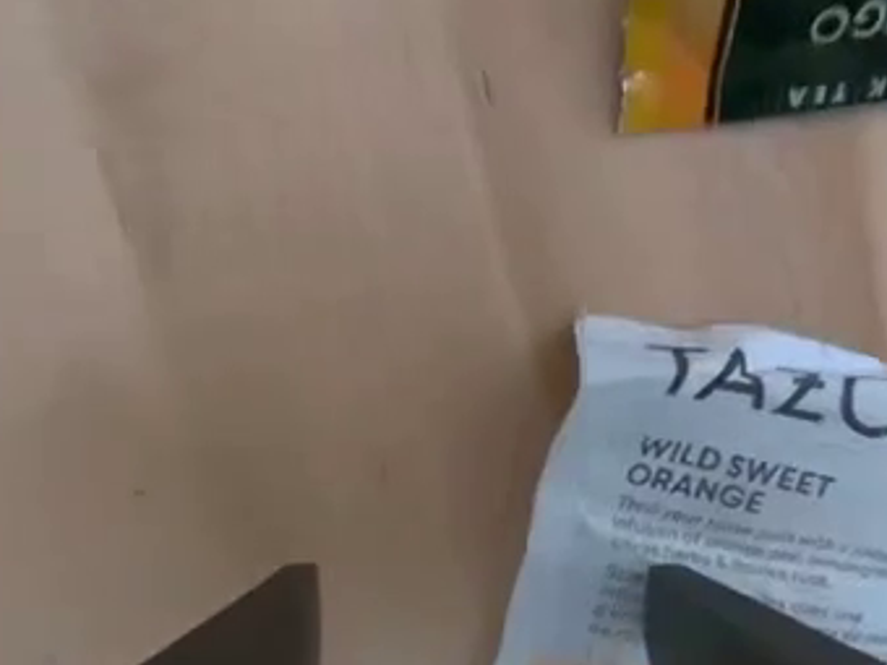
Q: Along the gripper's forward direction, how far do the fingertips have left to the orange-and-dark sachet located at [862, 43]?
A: 0.017 meters.
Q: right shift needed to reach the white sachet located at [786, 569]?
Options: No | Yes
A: Yes
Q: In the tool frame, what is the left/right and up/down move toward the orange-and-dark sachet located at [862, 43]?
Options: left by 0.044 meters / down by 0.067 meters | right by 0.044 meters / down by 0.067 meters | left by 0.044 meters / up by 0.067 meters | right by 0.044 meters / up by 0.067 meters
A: right by 0.044 meters / up by 0.067 meters
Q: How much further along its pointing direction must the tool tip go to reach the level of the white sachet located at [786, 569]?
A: 0.007 meters.
